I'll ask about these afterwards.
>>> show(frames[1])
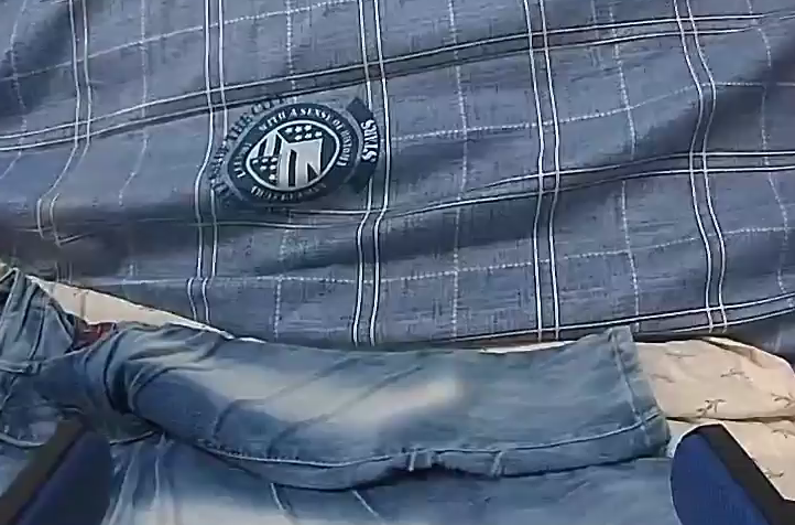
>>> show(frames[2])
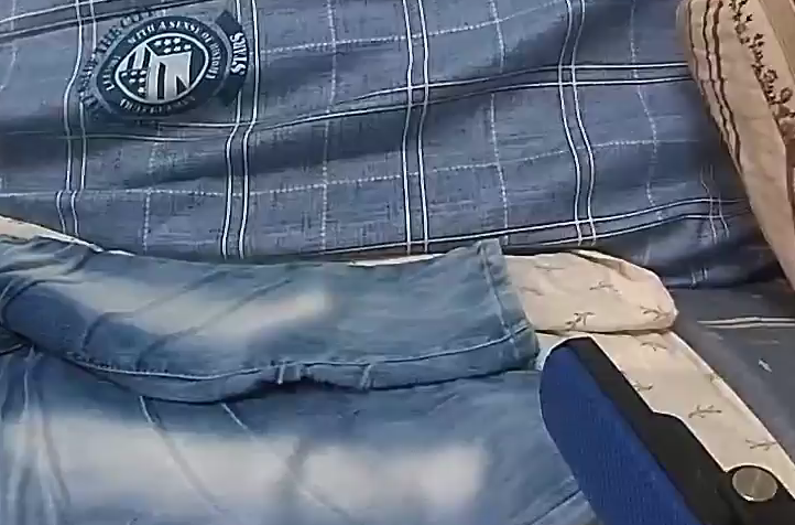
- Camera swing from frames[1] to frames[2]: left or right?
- right
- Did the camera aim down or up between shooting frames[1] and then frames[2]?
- down
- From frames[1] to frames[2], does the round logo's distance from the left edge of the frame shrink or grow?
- shrink
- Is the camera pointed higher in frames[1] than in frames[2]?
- yes
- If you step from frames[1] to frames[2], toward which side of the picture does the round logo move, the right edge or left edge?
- left edge
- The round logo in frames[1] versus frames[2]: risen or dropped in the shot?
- dropped
